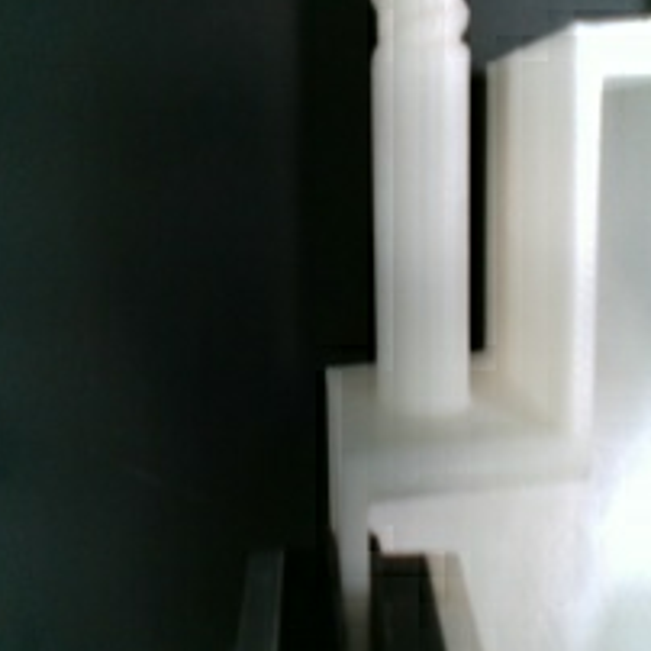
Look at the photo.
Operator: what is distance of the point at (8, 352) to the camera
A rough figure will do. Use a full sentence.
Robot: The depth of the point at (8, 352) is 9 cm.
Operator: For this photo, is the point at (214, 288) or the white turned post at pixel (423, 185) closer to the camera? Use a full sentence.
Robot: Between the point at (214, 288) and the white turned post at pixel (423, 185), the one more in the foreground is the white turned post at pixel (423, 185).
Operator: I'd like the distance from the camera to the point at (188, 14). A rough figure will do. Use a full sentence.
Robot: The point at (188, 14) sits 9 cm from the camera.
